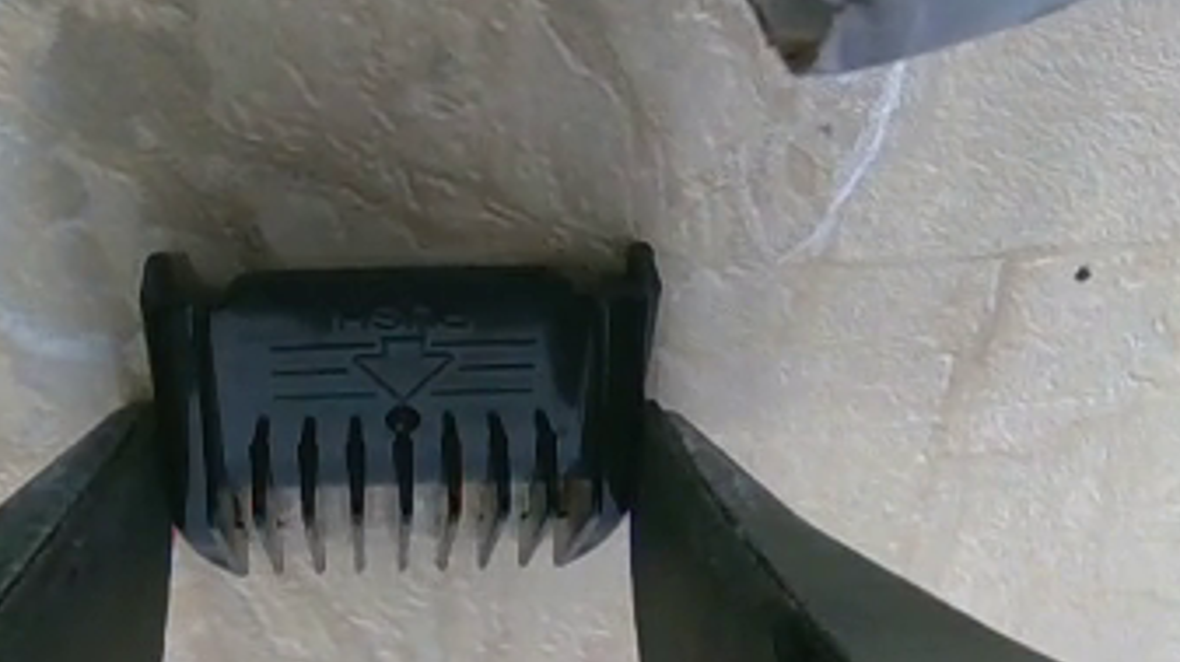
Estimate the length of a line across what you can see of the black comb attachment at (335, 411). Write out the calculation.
True span ≈ 4.9 cm
Edges: (157, 415), (640, 405)
Apparent span = √((640 - 157)² + (415 - 405)²) = 483 px
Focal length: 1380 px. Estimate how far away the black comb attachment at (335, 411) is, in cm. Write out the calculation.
Distance = focal length · true span / apparent span = 1380 · 4.9 / 483 = 14.0 cm
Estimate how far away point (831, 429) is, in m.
0.16
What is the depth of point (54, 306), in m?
0.14
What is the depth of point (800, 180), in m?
0.14
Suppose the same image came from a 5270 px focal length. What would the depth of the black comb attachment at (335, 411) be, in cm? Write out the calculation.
Distance = focal length · true span / apparent span = 5270 · 4.9 / 483 = 53.5 cm
